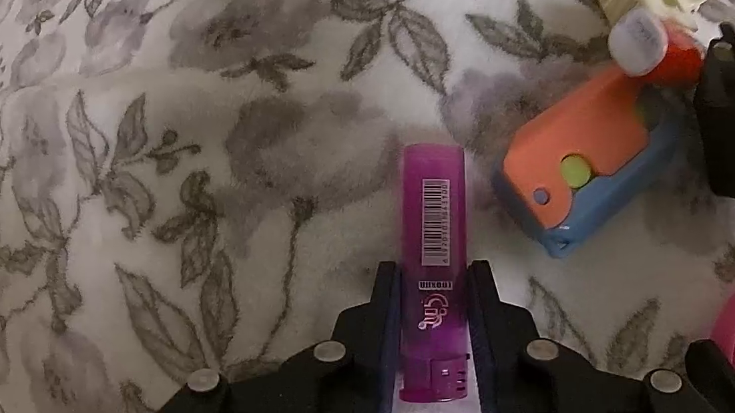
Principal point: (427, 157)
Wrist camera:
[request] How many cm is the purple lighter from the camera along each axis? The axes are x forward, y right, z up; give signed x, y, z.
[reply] (12.4, 0.1, 0.0)
